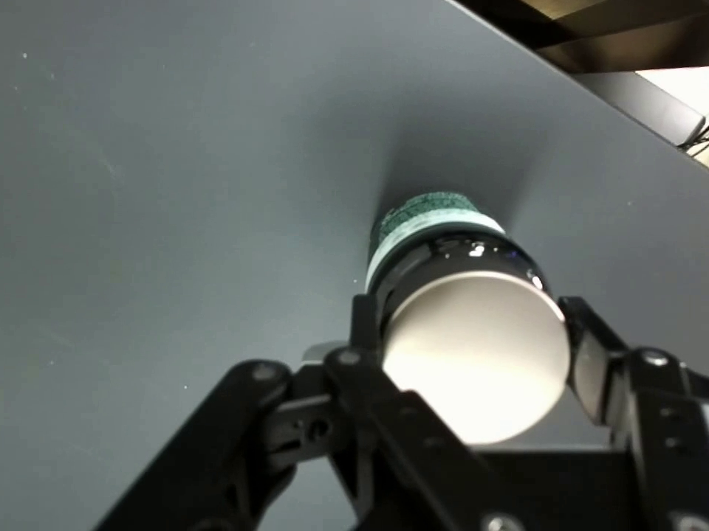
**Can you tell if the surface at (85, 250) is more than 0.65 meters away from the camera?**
no

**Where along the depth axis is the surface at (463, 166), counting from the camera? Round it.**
It's 0.25 meters away.

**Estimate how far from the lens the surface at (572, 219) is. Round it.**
Depth: 0.26 meters.

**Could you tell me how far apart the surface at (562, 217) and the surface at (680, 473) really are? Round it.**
That's roughly 0.20 meters.

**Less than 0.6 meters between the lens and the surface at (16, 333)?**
yes

